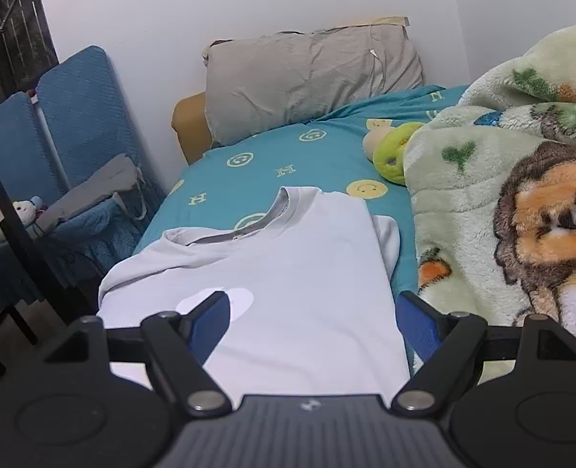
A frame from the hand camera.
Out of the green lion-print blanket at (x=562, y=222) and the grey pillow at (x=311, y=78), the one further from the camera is the grey pillow.
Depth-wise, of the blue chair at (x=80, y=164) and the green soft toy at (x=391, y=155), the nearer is the green soft toy.
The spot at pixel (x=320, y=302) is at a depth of 36.5 centimetres.
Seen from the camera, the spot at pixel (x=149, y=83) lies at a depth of 114.9 centimetres.
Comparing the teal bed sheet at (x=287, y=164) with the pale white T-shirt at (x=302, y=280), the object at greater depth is the teal bed sheet.
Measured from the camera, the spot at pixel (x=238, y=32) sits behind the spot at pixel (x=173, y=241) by 50.3 centimetres.
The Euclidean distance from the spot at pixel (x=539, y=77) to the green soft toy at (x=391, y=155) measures 30.8 centimetres.
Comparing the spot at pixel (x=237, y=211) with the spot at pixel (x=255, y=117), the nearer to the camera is the spot at pixel (x=237, y=211).
